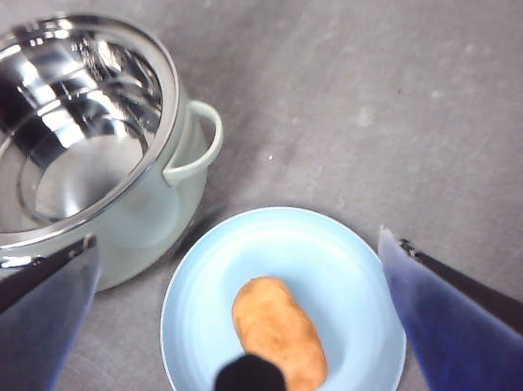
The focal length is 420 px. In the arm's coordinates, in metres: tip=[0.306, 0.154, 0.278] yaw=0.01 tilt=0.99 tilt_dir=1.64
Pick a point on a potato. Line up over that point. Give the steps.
Potato: at (274, 329)
Going straight down, the gripper lands at: (265, 380)
Error right in the image ≈ 0.009 m
Error up in the image ≈ 0.025 m
Image right, in the arm's axes = (cos(yaw), sin(yaw)) = (cos(0.01), sin(0.01)) = (1.000, 0.010)
Image up, in the arm's axes = (-sin(yaw), cos(yaw)) = (-0.010, 1.000)
Move = error right × image right + error up × image up = 0.009 × (1.000, 0.010) + 0.025 × (-0.010, 1.000) = (0.009, 0.025) m
Target = tip + move = (0.306, 0.154) + (0.009, 0.025) = (0.315, 0.179) m
Length of the move = √(0.009² + 0.025²) = 0.027 m
Lined up to begin with (within 0.02 m)? 0.027 ≥ 0.02, so no
